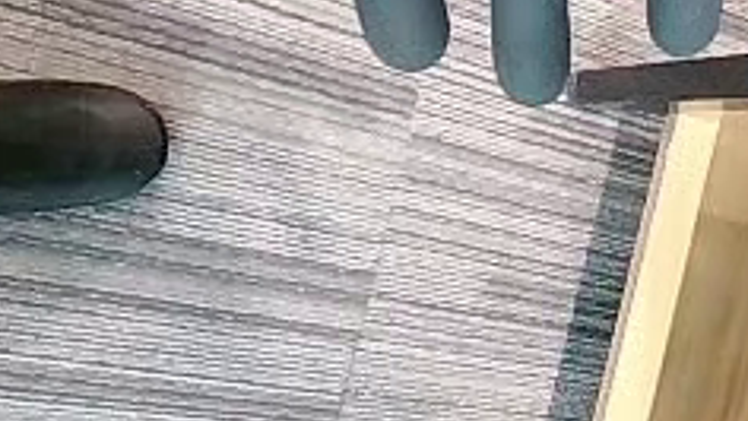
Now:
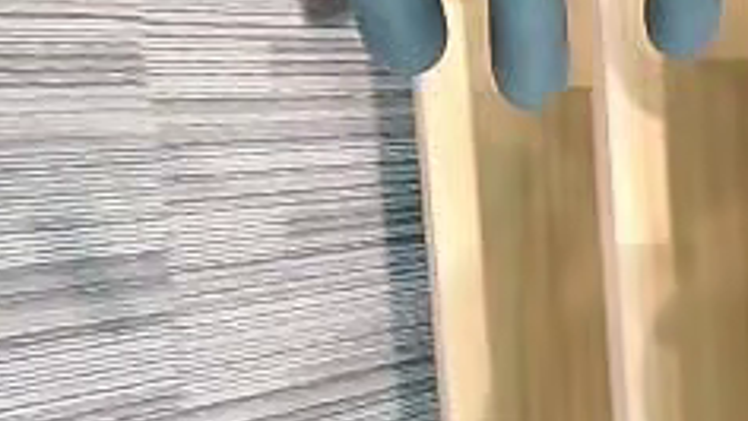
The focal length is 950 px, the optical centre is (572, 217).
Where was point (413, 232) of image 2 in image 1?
[600, 327]
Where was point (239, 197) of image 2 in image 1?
[453, 244]
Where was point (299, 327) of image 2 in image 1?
[462, 384]
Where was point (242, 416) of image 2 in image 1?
out of view
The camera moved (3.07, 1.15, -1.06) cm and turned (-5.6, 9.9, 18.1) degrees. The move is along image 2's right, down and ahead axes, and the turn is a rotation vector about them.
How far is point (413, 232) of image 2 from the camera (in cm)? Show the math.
Match in image 1: (600, 327)
Lens distortion: small
With the camera's turn undone = (600, 327) rotated by (5.6, -9.9, -18.1) degrees = (456, 247)
Disparity in x = 456 - 413 = 43 px
Pixels from centre = 456 - 572 = -116 px
Depth = (focal length * move right - pixels from centre * move ahead) / disparity = (950 * 3.07 - (-116) * (-1.06)) / 43 = (2916.5 - 122.96) / 43 = 2793.54 / 43 = 65.0 cm
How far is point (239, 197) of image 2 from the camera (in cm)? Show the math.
Match in image 1: (453, 244)
Lens distortion: small
With the camera's turn undone = (453, 244) rotated by (5.6, -9.9, -18.1) degrees = (284, 215)
Disparity in x = 284 - 239 = 45 px
Pixels from centre = 284 - 572 = -288 px
Depth = (focal length * move right - pixels from centre * move ahead) / disparity = (950 * 3.07 - (-288) * (-1.06)) / 45 = (2916.5 - 305.28) / 45 = 2611.22 / 45 = 58.0 cm
